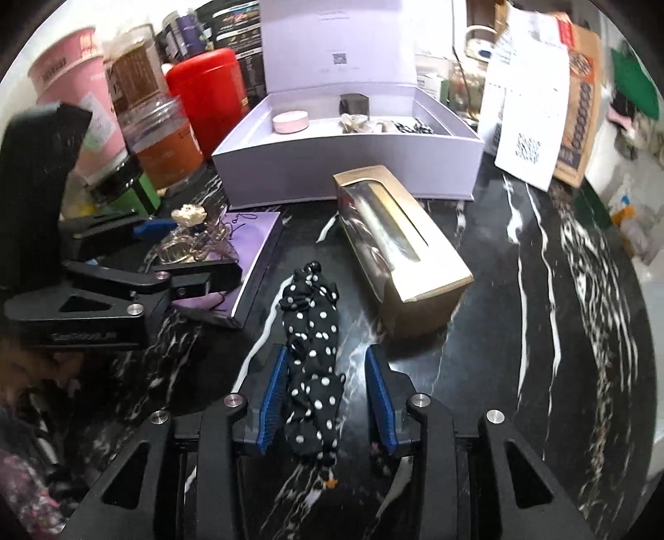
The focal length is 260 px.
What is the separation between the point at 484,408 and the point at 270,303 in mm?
137

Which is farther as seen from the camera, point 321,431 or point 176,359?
point 176,359

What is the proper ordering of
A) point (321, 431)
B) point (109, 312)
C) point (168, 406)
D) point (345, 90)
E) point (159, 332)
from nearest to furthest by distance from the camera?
point (109, 312)
point (321, 431)
point (168, 406)
point (159, 332)
point (345, 90)

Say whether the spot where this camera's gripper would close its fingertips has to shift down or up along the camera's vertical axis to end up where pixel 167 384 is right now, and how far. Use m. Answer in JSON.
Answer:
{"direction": "down", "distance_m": 0.026}

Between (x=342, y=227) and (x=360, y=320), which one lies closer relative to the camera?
(x=360, y=320)

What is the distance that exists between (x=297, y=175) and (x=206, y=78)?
199 millimetres

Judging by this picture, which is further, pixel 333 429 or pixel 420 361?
pixel 420 361

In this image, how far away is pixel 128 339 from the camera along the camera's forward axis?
0.266 ft

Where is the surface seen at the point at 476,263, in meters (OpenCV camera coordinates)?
(0.103, -0.014, 0.154)

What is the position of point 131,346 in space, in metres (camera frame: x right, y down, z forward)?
(-0.083, 0.027, 0.083)

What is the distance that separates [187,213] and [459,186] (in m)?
0.21

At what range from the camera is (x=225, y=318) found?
137 millimetres

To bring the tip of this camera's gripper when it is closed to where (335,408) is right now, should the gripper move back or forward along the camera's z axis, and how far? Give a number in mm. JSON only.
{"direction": "back", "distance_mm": 24}

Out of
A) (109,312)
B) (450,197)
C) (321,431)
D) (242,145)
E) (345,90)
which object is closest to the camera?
(109,312)

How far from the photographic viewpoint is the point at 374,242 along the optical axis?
0.12 metres

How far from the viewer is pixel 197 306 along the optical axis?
0.14 metres

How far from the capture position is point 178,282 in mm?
111

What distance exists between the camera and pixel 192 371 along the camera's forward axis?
0.13 m

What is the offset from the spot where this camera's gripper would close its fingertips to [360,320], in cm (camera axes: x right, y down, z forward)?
(1.7, -1.6, 1.2)

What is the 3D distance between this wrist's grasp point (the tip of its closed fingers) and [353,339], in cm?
1.6

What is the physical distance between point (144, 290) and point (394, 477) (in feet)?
0.47

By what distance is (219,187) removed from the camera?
0.25m

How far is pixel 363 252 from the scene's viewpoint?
134mm

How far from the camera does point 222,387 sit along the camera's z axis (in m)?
0.12

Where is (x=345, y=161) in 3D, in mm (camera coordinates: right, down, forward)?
(14, -92, 178)

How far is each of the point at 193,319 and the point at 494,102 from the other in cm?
37.1

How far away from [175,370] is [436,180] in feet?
0.77
